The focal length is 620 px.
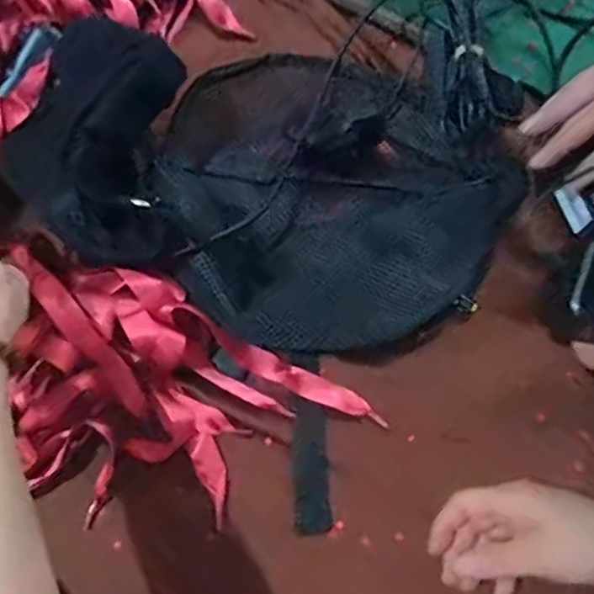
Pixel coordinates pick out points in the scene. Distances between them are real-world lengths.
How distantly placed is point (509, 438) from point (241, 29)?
431 mm

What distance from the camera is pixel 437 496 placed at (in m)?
0.434

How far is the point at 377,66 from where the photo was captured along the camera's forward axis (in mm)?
561

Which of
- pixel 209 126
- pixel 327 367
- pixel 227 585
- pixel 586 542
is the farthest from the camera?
pixel 209 126

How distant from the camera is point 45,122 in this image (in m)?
0.518

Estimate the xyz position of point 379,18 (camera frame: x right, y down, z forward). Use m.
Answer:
(0.078, -0.262, 0.579)

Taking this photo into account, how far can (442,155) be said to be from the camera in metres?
0.508

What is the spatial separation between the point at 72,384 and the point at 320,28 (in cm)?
39.3

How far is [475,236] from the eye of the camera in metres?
0.491

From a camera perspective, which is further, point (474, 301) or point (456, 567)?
point (474, 301)

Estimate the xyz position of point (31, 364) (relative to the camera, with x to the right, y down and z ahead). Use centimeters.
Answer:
(-18.3, 4.7, 42.4)

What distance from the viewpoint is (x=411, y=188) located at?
50.7 cm

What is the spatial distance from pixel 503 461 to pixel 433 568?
90mm

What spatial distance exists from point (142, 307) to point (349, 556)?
0.224 meters

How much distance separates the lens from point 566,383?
1.502ft

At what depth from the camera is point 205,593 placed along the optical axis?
0.422 m

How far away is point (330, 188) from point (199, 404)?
0.207 m

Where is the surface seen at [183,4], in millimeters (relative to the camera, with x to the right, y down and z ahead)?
(-109, -281, 592)

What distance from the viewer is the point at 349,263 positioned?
0.497 metres

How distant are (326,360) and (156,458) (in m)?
0.143

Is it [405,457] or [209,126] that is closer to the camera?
[405,457]

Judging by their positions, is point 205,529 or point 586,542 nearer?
point 586,542

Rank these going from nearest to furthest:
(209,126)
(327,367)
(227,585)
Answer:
1. (227,585)
2. (327,367)
3. (209,126)
